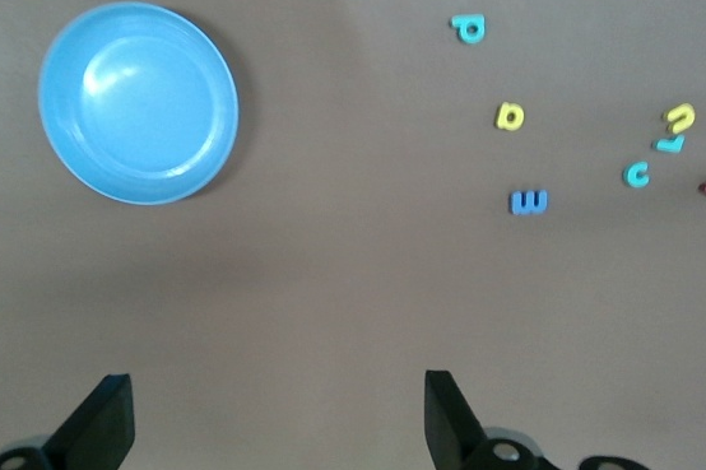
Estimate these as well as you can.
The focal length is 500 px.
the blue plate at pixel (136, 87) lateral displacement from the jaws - 16.9 cm to the left
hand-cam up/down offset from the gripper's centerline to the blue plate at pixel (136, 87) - 14.2 cm up
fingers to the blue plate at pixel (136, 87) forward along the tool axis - 35.0 cm
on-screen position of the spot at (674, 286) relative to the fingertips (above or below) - above
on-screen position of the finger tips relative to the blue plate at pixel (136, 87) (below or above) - below
